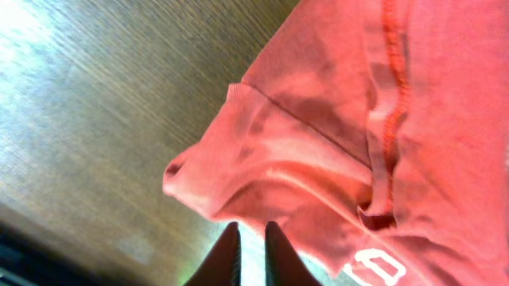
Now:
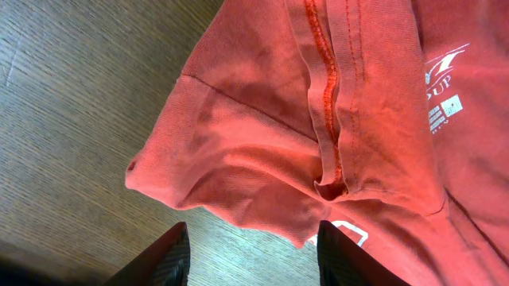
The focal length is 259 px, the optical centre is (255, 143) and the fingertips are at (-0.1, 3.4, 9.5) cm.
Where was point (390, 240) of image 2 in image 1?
[430, 280]
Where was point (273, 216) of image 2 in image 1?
[309, 238]
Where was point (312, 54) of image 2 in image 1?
[383, 74]
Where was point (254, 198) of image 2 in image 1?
[291, 216]
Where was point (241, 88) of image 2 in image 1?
[298, 102]
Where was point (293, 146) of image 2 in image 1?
[342, 169]
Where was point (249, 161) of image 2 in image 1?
[291, 178]
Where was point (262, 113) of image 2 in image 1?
[317, 131]
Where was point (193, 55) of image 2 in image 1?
[256, 63]
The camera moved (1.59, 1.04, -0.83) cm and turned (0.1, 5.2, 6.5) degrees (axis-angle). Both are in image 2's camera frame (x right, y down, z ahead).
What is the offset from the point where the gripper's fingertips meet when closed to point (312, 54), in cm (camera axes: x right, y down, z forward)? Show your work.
In image 1: (383, 74)
Lens distortion: small
Corrected for the turn = (383, 74) rotated by (-0.1, -5.2, -6.5) degrees = (347, 65)
Shift in x = 347 - 312 = 35 px
Pixels from centre = 347 - 255 = 92 px
Depth = (focal length · move right - pixels from centre · move ahead) / shift = (259 · 1.59 - 92 · (-0.83)) / 35 = (411.81 - (-76.36)) / 35 = 488.17 / 35 = 13.9 cm
Right of the camera = (x - centre x) · depth / focal length = (312 - 255) · 13.9 / 259 = 3.1 cm
Down from the camera = (y - centre y) · depth / focal length = (54 - 143) · 13.9 / 259 = -4.8 cm
From the fingertips = (right, down, depth) - fingertips = (3.1, -4.8, 13.9) - (-0.1, 3.4, 9.5) = (3.2, -8.2, 4.4) cm
Between the fingers? no
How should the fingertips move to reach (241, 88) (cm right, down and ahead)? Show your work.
In image 1: (298, 102)
Lens distortion: small
Corrected for the turn = (298, 102) rotated by (-0.1, -5.2, -6.5) degrees = (269, 100)
Shift in x = 269 - 241 = 28 px
Pixels from centre = 269 - 255 = 14 px
Depth = (focal length · move right - pixels from centre · move ahead) / shift = (259 · 1.59 - 14 · (-0.83)) / 28 = (411.81 - (-11.62)) / 28 = 423.43 / 28 = 15.1 cm
Right of the camera = (x - centre x) · depth / focal length = (241 - 255) · 15.1 / 259 = -0.8 cm
Down from the camera = (y - centre y) · depth / focal length = (88 - 143) · 15.1 / 259 = -3.2 cm
From the fingertips = (right, down, depth) - fingertips = (-0.8, -3.2, 15.1) - (-0.1, 3.4, 9.5) = (-0.7, -6.6, 5.6) cm
Between the fingers? no
